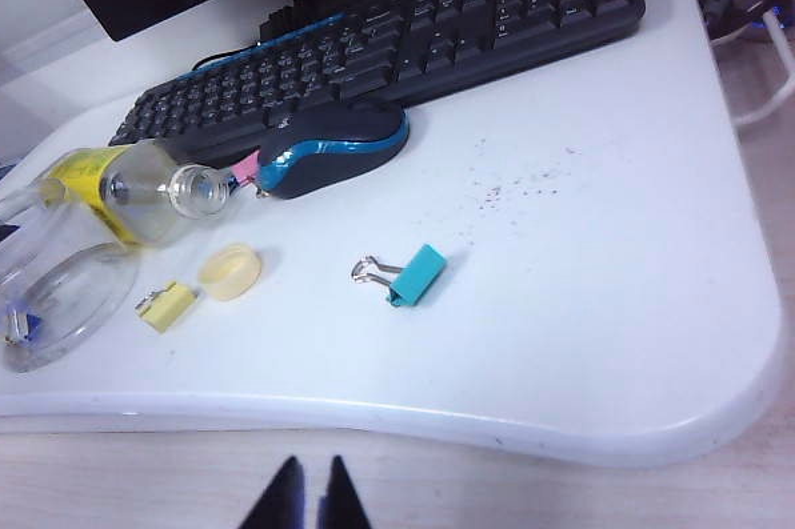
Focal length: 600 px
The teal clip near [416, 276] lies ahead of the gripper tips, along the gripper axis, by 13.7 centimetres.
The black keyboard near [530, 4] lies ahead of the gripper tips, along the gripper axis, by 31.9 centimetres.
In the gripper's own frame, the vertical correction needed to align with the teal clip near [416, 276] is 6.3 centimetres down.
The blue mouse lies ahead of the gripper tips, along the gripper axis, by 25.2 centimetres.
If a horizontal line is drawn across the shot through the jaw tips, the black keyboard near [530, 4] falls above it.
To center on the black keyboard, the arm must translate right.
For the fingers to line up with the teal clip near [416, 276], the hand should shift 2.3 centimetres to the right.
